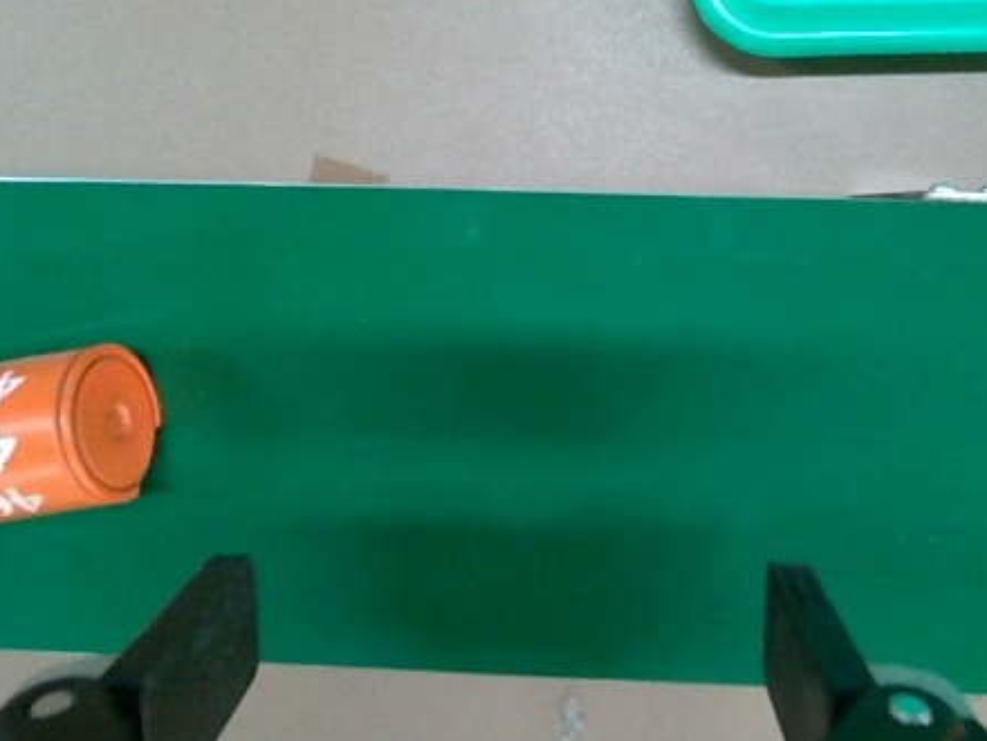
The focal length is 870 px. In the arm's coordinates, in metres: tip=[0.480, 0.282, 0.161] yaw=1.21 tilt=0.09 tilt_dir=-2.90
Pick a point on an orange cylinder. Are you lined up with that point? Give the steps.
Orange cylinder: pixel (43, 434)
Going straight down, the gripper lands at: (552, 453)
Error right in the picture ≈ -0.128 m
Error up in the picture ≈ 0.016 m
Picture right, in the arm's axes = (cos(yaw), sin(yaw)) = (cos(1.21), sin(1.21)) = (0.353, 0.936)
Picture up, in the arm's axes = (-sin(yaw), cos(yaw)) = (-0.936, 0.353)
Move = error right × picture right + error up × picture up = -0.128 × (0.353, 0.936) + 0.016 × (-0.936, 0.353) = (-0.060, -0.114) m
Goal = tip + move = (0.480, 0.282) + (-0.060, -0.114) = (0.420, 0.168) m
Distance to move = √((-0.060)² + (-0.114)²) = 0.129 m
Lined up (within 0.02 m)? 0.129 ≥ 0.02, so no
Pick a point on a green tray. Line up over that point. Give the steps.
Green tray: pixel (503, 432)
Going straight down, the gripper lands at: (552, 453)
Error right in the picture ≈ -0.015 m
Error up in the picture ≈ 0.006 m
Picture right, in the arm's axes = (cos(yaw), sin(yaw)) = (cos(1.21), sin(1.21)) = (0.353, 0.936)
Picture up, in the arm's axes = (-sin(yaw), cos(yaw)) = (-0.936, 0.353)
Move = error right × picture right + error up × picture up = -0.015 × (0.353, 0.936) + 0.006 × (-0.936, 0.353) = (-0.011, -0.012) m
Goal = tip + move = (0.480, 0.282) + (-0.011, -0.012) = (0.469, 0.270) m
Distance to move = √((-0.011)² + (-0.012)²) = 0.016 m
Already lined up (within 0.02 m)? 0.016 < 0.02, so yes
